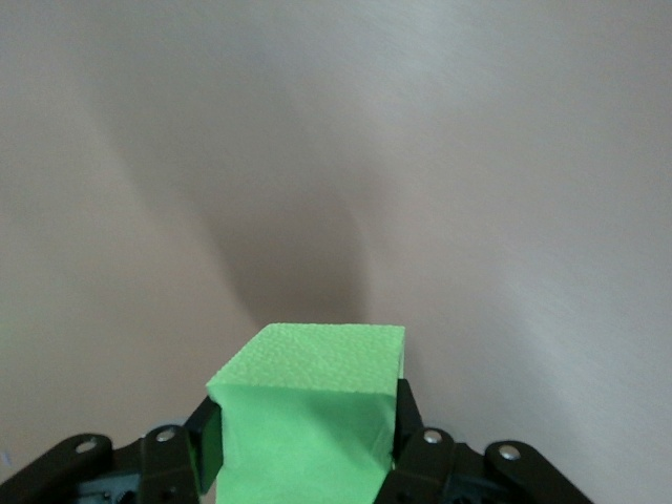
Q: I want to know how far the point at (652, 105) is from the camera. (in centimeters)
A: 18.9 cm.
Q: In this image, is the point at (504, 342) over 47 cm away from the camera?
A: No.
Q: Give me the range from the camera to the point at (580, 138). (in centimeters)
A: 19.8 cm.
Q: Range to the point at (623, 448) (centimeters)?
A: 22.7 cm.
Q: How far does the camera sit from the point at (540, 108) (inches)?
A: 7.8 in.
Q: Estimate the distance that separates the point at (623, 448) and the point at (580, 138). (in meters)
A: 0.174 m.
